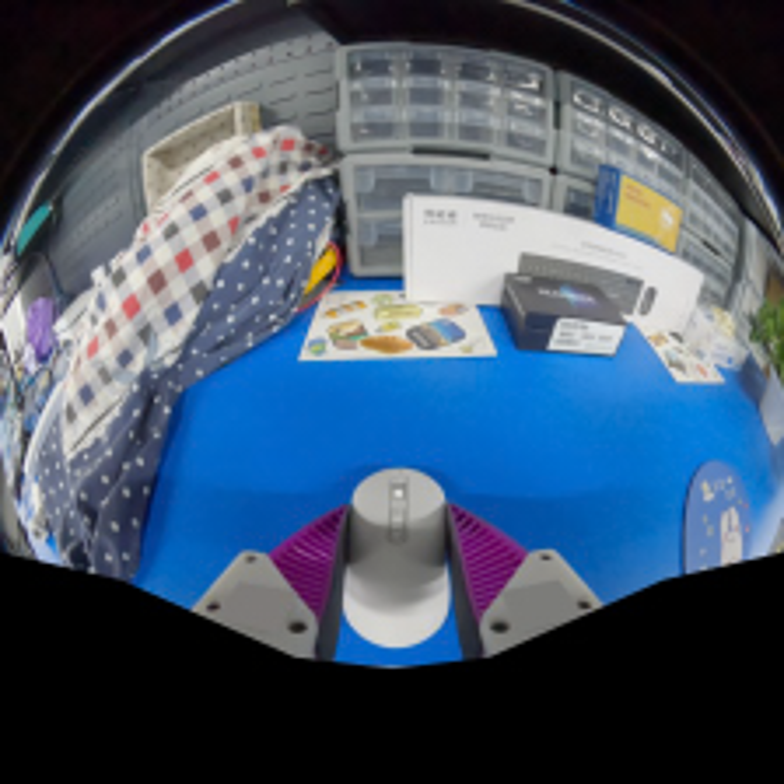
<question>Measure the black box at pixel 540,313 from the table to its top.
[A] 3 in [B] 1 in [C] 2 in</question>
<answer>C</answer>
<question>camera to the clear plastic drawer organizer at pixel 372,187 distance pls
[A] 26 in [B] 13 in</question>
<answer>B</answer>
